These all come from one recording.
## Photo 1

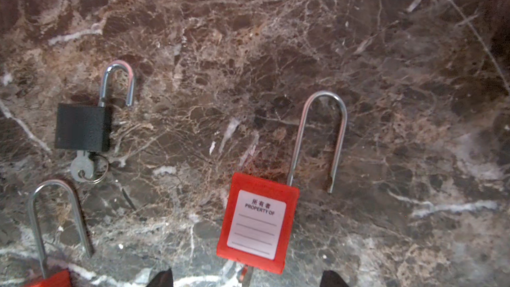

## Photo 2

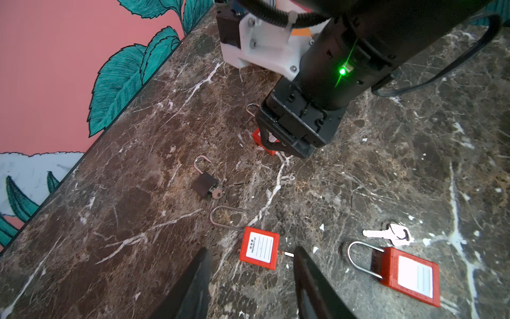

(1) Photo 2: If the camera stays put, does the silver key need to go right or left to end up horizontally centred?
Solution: Left
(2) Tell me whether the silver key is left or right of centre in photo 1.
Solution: Left
